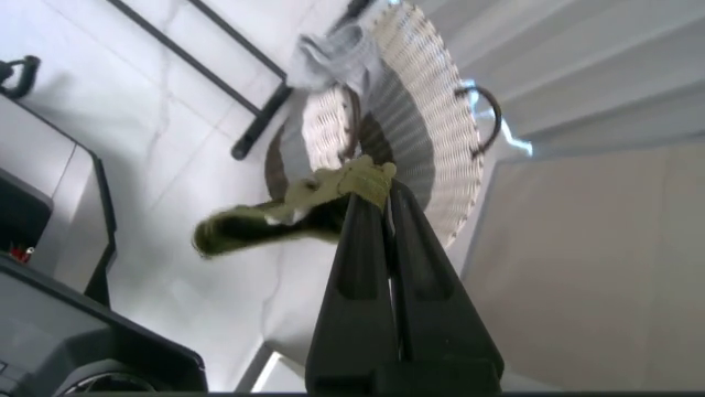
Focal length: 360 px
> The surface at <271, 344> and the surface at <520, 170>: which of them is farther from the lens?
The surface at <520, 170>.
> The surface at <243, 40> and the surface at <50, 330>: which of them is farther from the lens?
The surface at <243, 40>.
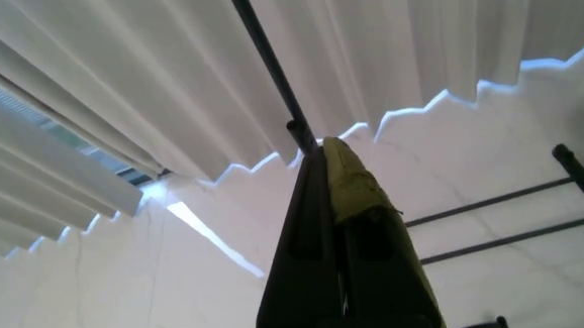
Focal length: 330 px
> The surface at <227, 109> and the surface at <74, 278>: which of them is farther from the lens?
The surface at <74, 278>.
> The surface at <349, 123> and the surface at <73, 66>: which of them is farther from the lens?
The surface at <349, 123>.
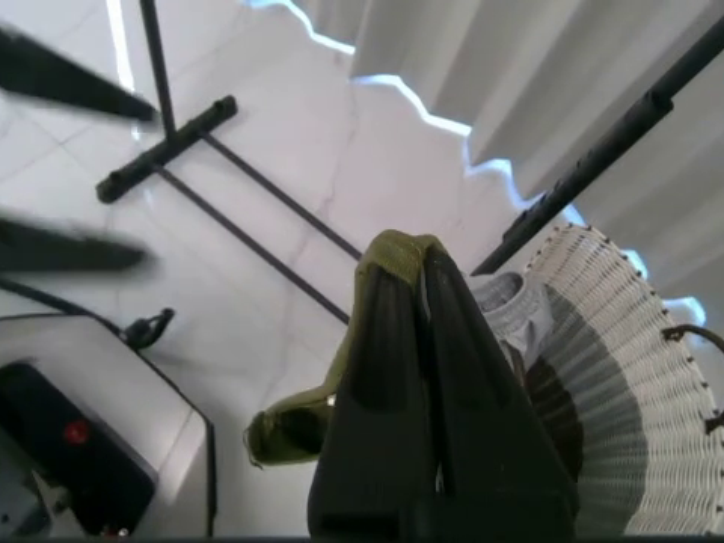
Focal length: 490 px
> The surface at <189, 389> and the surface at <646, 506>: which of them is farther from the lens?
The surface at <189, 389>.
> The surface at <361, 39> and the surface at <186, 492>: which of them is farther from the lens?
The surface at <361, 39>.
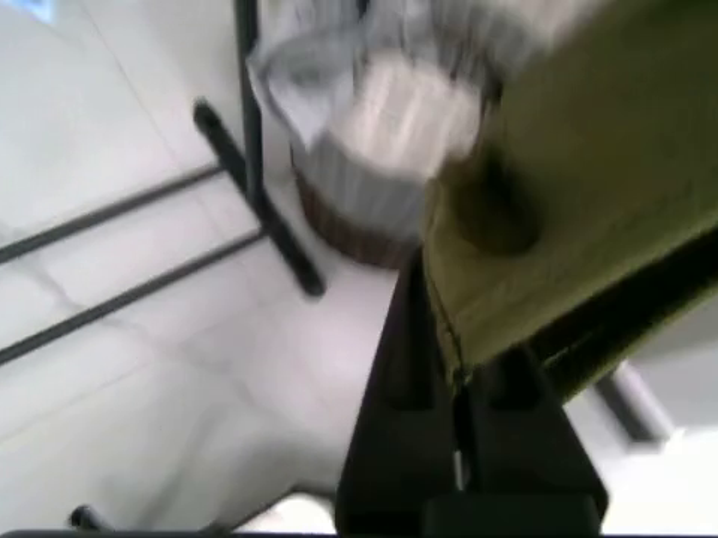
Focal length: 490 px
> The surface at <57, 455> and the surface at <344, 277>: which of them is farther from the lens?
The surface at <344, 277>.
> The surface at <220, 470> and the surface at <228, 257>: which of them is farther from the lens?
The surface at <228, 257>.
